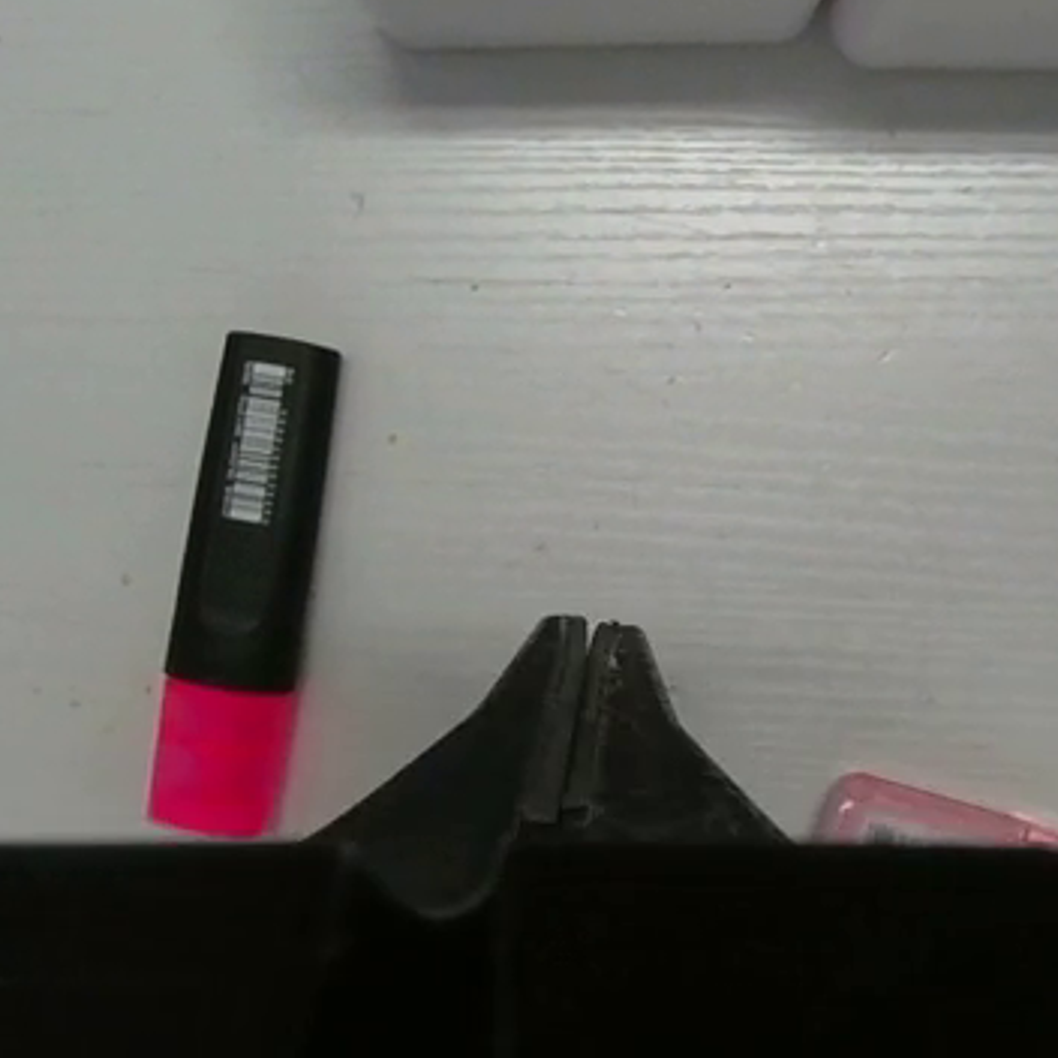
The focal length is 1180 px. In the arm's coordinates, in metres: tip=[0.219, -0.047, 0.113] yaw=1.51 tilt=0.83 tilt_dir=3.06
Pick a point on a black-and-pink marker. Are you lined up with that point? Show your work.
Black-and-pink marker: at (226, 722)
Spot straight below the gripper: (601, 566)
Gap right in the picture ≈ -0.076 m
Gap up in the picture ≈ -0.031 m
Picture right, in the arm's axes = (cos(yaw), sin(yaw)) = (cos(1.51), sin(1.51)) = (0.061, 0.998)
Picture up, in the arm's axes = (-sin(yaw), cos(yaw)) = (-0.998, 0.061)
Move = gap right * picture right + gap up * picture up = -0.076 * (0.061, 0.998) + (-0.031) * (-0.998, 0.061) = (0.026, -0.078) m
Target = tip + move = (0.219, -0.047) + (0.026, -0.078) = (0.245, -0.125) m
Length of the move = sqrt(0.026^2 + (-0.078)^2) = 0.082 m
Lined up (within 0.02 m)? 0.082 >= 0.02, so no
